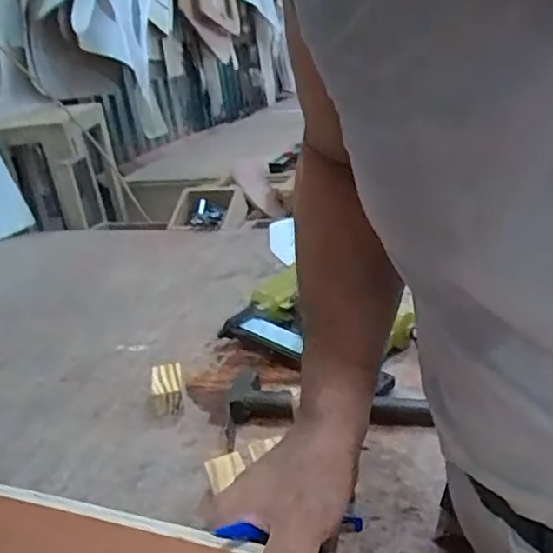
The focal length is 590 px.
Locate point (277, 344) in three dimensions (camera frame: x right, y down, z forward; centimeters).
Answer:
(0.2, 10.5, 90.5)

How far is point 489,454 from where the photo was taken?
303 mm

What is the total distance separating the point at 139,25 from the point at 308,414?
7.682ft

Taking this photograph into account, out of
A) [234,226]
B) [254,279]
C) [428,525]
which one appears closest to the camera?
[428,525]

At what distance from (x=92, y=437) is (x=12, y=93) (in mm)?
1389

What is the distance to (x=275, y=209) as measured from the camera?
1.784 metres

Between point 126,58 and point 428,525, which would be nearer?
point 428,525

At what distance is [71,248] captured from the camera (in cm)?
163.0

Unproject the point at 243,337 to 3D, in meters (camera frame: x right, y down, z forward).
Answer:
(-0.052, 0.095, 0.912)

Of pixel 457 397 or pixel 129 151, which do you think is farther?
pixel 129 151

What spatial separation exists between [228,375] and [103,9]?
1546 millimetres

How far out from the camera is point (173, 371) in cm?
80.0

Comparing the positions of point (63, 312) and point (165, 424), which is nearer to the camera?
point (165, 424)

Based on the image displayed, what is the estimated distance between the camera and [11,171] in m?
1.735

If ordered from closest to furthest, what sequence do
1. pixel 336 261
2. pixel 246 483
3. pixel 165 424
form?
1. pixel 246 483
2. pixel 336 261
3. pixel 165 424

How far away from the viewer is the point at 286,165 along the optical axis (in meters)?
2.128

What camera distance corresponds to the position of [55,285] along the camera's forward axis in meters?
1.484

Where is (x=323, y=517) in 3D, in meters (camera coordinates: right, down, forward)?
(0.027, 0.136, 0.332)

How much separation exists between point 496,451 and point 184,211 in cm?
138.5

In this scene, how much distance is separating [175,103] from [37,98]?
3.437ft

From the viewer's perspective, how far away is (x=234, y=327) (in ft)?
3.018

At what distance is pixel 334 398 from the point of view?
1.242ft

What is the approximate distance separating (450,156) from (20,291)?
1397 mm
